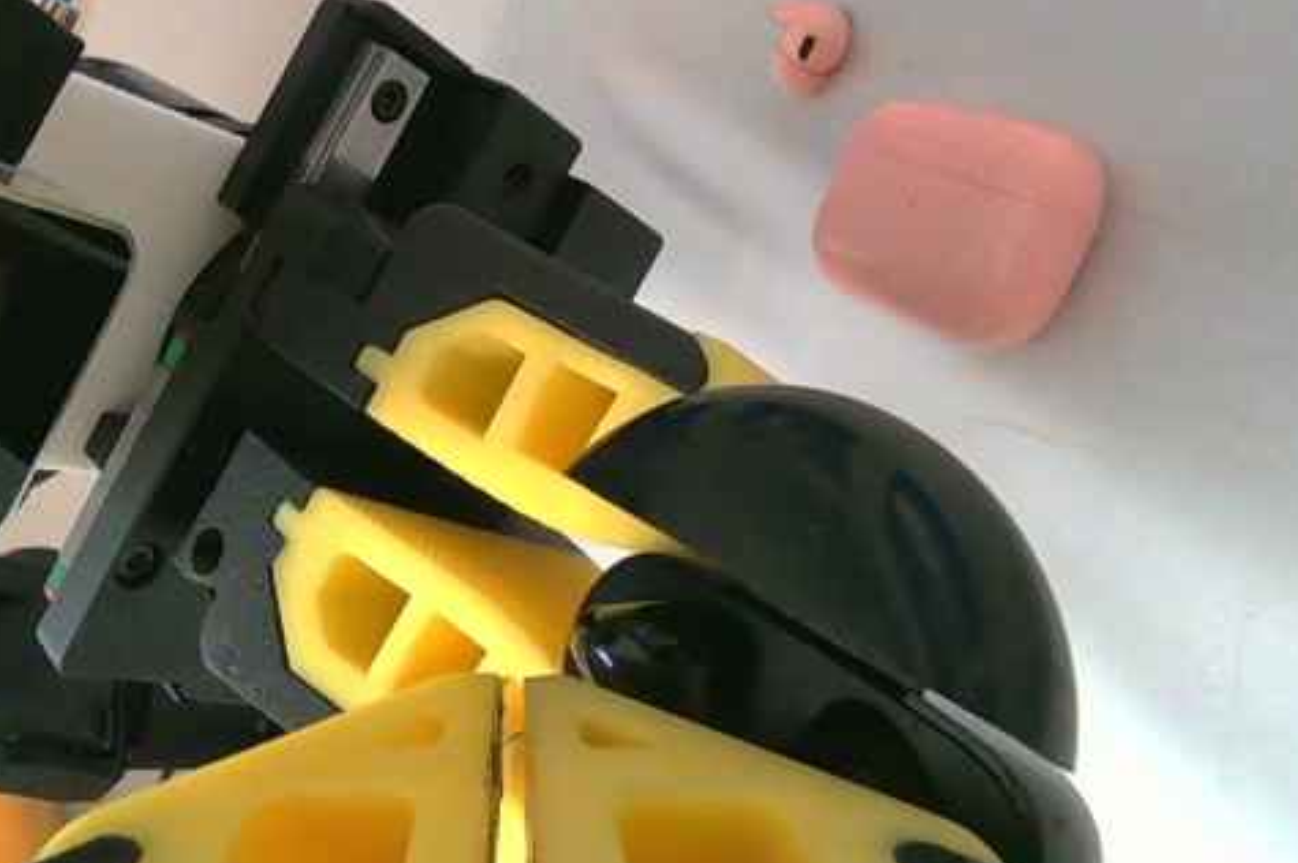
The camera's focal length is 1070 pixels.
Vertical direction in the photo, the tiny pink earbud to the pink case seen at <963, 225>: down.
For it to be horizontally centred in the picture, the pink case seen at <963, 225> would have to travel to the left.
